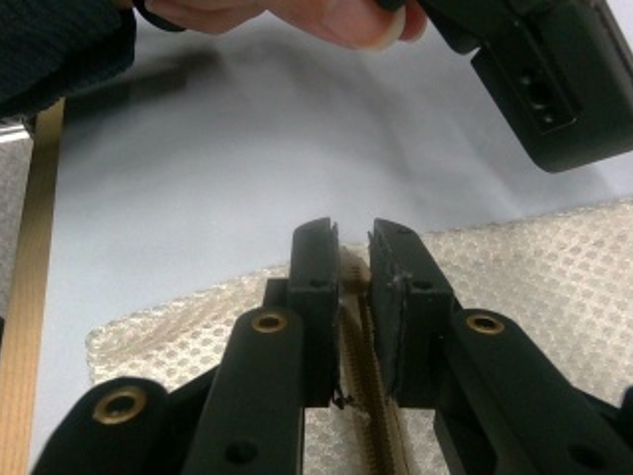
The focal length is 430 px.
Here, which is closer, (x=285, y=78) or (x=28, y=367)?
(x=28, y=367)

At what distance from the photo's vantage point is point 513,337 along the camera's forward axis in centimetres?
6.1

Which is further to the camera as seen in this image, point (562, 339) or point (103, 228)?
point (103, 228)

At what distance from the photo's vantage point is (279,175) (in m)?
0.154

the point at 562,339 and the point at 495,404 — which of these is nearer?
the point at 495,404

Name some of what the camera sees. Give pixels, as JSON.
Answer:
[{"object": "tan zipper", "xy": [372, 416]}]

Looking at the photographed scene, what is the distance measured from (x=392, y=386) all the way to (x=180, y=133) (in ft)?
0.434

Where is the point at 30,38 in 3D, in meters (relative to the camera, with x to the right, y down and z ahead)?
(-0.079, -0.055, 0.117)

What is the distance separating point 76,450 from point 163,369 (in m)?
0.065

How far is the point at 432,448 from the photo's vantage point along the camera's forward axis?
0.094 m

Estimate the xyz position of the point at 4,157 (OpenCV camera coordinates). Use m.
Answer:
(-0.715, -0.184, 0.963)

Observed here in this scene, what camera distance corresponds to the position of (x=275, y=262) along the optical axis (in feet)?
0.449

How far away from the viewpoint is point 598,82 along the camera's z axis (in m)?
0.088

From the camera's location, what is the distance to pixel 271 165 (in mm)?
156

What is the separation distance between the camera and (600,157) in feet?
0.321

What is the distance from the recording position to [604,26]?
0.286 feet

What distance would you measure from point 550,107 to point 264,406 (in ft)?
0.282

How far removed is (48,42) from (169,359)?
0.316 ft
